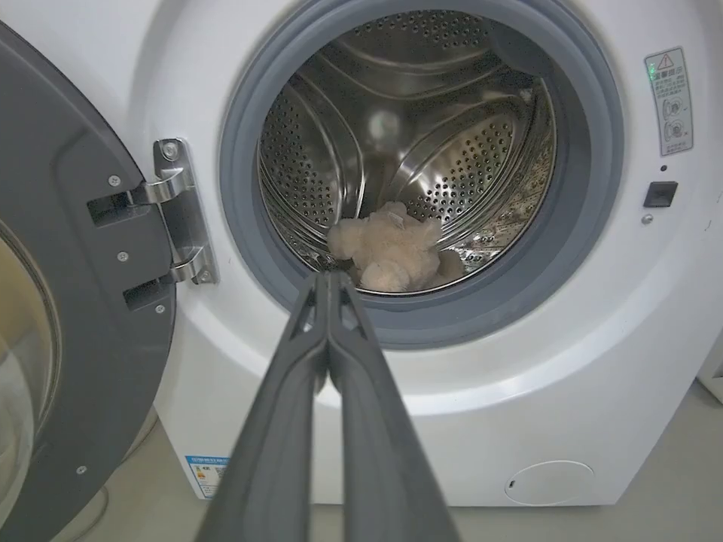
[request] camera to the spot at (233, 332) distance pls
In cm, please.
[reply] 40.1 cm from the camera.
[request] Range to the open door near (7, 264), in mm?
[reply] 210 mm or so.
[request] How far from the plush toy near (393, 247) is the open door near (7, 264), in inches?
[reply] The distance is about 16.9 in.
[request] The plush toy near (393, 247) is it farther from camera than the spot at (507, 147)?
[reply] nope
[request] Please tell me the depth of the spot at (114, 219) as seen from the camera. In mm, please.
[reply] Maybe 261 mm.
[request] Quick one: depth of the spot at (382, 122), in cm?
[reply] 66.4 cm from the camera.
